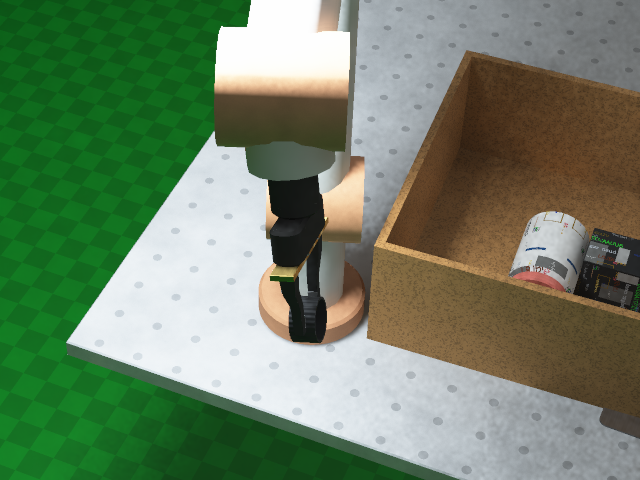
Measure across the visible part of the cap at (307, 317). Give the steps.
Actual size ~ 4.3 cm
Edge pixels: (307, 296), (307, 342)
Apparent size = 342 - 296 = 46 px
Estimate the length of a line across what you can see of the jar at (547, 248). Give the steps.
Actual size ~ 8.0 cm
Edge pixels: (522, 240), (582, 260)
Apparent size = sqrt((582 - 522)**2 + (260 - 240)**2) = 63 px
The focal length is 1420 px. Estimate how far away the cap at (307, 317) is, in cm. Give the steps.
Depth = focal length * actual size / apparent size = 1420 * 4.3 / 46 = 132.7 cm
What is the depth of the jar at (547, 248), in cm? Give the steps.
Depth = focal length * actual size / apparent size = 1420 * 8.0 / 63 = 180.3 cm
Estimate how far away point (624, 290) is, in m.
1.81
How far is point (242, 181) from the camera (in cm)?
200.2
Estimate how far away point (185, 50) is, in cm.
352.7
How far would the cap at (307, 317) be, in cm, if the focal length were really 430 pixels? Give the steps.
Depth = focal length * actual size / apparent size = 430 * 4.3 / 46 = 40.2 cm
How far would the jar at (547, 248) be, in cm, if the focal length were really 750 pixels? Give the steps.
Depth = focal length * actual size / apparent size = 750 * 8.0 / 63 = 95.2 cm
